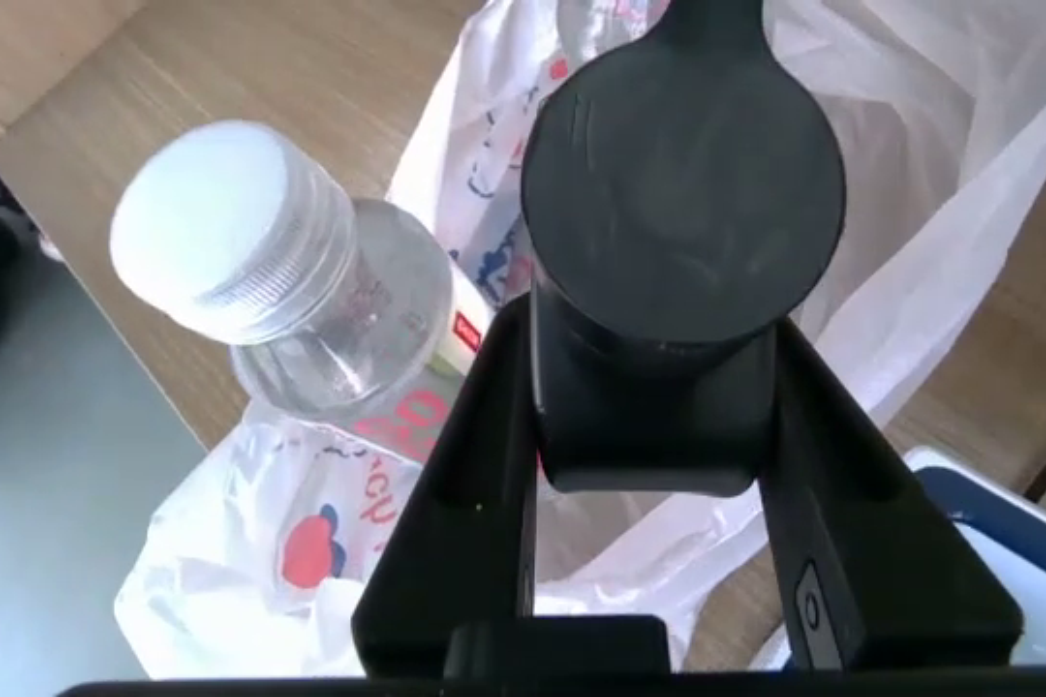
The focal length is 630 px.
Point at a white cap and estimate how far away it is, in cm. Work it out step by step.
Pixel: (231, 231)
Opposite edges: (167, 313), (299, 150)
Apparent span = √((299 − 167)² + (313 − 150)²) = 210 px
Physical span ≈ 3.8 cm
Distance = focal length × physical span ÷ apparent span = 630 × 3.8 ÷ 210 = 11.4 cm
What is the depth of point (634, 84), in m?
0.065
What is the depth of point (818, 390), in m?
0.098
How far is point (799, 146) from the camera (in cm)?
6.3
